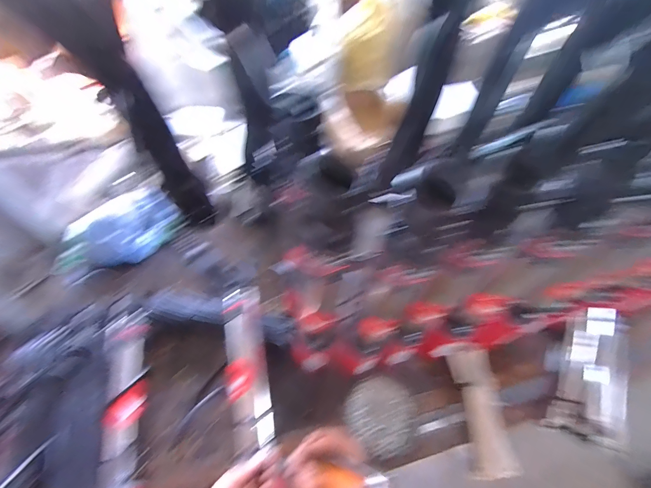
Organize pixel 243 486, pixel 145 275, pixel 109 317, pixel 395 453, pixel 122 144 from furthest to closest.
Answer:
1. pixel 122 144
2. pixel 145 275
3. pixel 109 317
4. pixel 395 453
5. pixel 243 486

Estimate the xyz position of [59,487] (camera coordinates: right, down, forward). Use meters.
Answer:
(-0.396, 0.363, 0.452)

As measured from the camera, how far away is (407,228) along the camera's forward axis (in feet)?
0.893

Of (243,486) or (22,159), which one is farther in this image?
(22,159)

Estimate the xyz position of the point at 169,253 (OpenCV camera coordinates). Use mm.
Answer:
(-391, 24, 760)

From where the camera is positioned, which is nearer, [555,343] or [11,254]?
[555,343]

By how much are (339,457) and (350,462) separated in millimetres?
12

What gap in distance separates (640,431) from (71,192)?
229.7 centimetres

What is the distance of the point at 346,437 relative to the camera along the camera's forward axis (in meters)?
0.354

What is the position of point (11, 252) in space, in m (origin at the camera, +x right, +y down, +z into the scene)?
(-0.831, 0.021, 0.803)

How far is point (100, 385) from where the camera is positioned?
0.542 metres

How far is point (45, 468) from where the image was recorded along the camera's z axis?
0.452 m

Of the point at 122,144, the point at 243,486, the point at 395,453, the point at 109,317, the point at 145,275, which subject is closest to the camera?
the point at 243,486

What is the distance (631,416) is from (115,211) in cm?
210.7

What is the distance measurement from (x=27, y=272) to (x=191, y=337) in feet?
1.667

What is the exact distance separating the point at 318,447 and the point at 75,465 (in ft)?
1.379

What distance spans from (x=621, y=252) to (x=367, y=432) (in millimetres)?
495

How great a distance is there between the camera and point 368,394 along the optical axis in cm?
60.0

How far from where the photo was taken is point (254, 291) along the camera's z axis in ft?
2.117

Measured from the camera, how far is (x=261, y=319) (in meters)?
0.632

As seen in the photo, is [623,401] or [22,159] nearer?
[623,401]

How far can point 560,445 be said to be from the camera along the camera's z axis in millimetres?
1067

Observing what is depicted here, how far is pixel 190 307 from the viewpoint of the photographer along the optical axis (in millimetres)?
681
